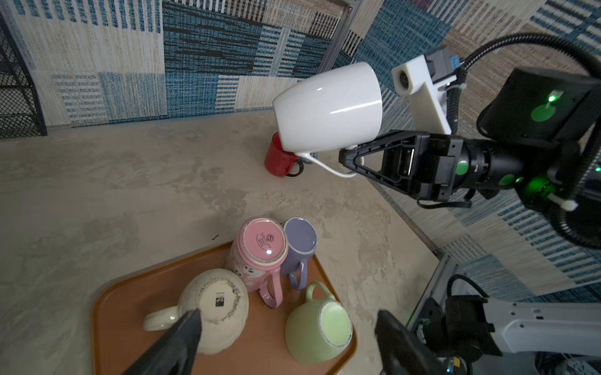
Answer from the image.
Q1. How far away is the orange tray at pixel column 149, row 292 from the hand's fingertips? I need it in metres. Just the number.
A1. 0.345

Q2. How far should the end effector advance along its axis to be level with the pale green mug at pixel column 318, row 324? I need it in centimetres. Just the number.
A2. 12.1

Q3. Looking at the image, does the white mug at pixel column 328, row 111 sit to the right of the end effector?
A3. Yes

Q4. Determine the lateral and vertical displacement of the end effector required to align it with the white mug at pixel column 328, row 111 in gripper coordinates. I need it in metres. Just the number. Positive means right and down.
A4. (0.042, -0.053)

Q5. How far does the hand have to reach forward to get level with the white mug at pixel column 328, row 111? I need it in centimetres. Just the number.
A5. 14.9

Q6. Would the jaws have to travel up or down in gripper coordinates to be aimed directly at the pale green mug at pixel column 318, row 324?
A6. down

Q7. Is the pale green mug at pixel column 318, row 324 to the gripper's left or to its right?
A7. right

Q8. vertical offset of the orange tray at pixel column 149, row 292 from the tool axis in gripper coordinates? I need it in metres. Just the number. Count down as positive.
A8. 0.210

